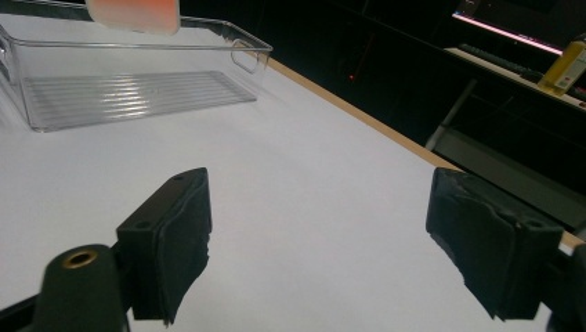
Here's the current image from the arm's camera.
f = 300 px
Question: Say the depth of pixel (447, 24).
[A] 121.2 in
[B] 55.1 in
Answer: [B] 55.1 in

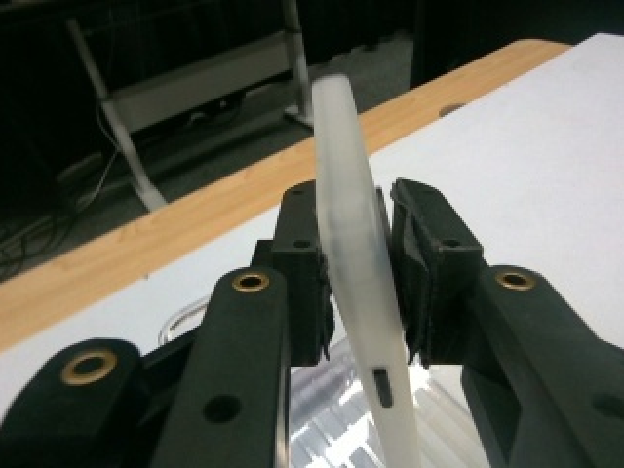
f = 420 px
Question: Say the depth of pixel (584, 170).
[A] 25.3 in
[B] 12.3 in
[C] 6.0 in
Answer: [B] 12.3 in

